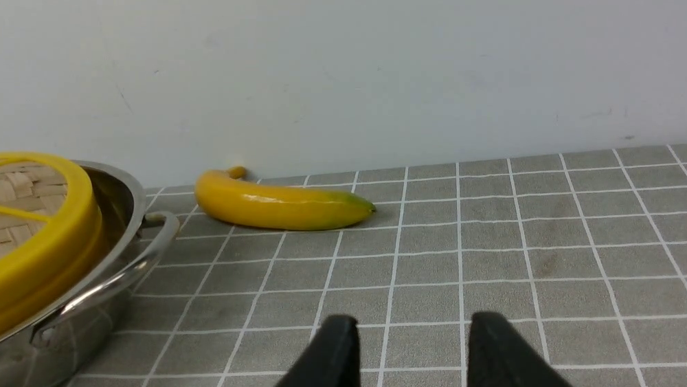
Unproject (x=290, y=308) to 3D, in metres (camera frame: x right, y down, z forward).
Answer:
(-0.032, 0.070, 0.383)

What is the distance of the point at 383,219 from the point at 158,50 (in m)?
0.233

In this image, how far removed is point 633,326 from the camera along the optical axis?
331 mm

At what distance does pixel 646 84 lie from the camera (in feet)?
1.612

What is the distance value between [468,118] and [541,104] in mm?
60

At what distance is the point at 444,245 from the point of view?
16.73 inches

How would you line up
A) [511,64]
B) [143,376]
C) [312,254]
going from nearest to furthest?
1. [143,376]
2. [312,254]
3. [511,64]

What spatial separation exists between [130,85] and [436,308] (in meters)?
0.333

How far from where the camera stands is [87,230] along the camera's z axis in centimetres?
37.1

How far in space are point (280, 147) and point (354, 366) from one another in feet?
1.511

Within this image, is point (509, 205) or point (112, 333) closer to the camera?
point (112, 333)

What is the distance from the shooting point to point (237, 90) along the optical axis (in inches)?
21.01

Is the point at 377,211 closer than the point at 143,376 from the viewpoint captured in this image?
No

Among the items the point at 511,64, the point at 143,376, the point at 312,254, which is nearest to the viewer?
the point at 143,376

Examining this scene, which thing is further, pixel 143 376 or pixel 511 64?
pixel 511 64

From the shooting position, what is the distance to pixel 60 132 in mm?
573

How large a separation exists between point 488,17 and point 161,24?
25.9cm

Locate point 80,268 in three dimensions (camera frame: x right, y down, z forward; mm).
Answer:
(-145, 42, 359)

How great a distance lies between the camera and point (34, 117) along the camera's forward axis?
56.8 cm

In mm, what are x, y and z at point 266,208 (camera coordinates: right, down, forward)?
(-56, 11, 461)

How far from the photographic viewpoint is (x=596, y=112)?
0.508 meters

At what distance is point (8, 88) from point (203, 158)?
0.555 feet

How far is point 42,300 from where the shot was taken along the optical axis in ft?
1.092
